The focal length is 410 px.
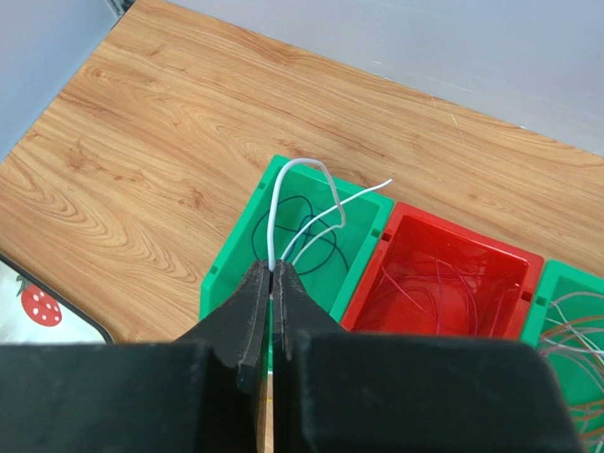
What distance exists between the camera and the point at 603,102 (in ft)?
1.24

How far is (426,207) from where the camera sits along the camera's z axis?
43.4 cm

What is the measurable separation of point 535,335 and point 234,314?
0.29 metres

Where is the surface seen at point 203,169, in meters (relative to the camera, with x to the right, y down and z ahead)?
(-0.119, -0.069, 0.481)

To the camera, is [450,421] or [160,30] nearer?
[450,421]

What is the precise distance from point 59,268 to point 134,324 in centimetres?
12.5

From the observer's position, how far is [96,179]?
1.624 feet

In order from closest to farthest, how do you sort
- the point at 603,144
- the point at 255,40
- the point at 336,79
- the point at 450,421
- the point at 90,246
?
the point at 450,421 → the point at 603,144 → the point at 90,246 → the point at 336,79 → the point at 255,40

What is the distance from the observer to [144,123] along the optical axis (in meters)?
0.52

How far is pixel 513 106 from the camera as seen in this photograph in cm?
43.3

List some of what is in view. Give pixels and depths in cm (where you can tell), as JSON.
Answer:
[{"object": "red bin", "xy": [525, 269], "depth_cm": 32.6}, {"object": "white cable", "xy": [272, 221]}, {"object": "dark cable", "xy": [329, 253]}]

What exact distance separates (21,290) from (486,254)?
49.5 cm

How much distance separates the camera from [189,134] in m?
0.50

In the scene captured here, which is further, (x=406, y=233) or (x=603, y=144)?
(x=603, y=144)

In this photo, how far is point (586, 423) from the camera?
0.35 m

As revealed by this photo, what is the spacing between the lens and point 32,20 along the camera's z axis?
20.90 inches

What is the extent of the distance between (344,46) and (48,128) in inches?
16.22

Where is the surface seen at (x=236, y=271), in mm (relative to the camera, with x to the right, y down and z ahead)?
(-62, 42, 379)
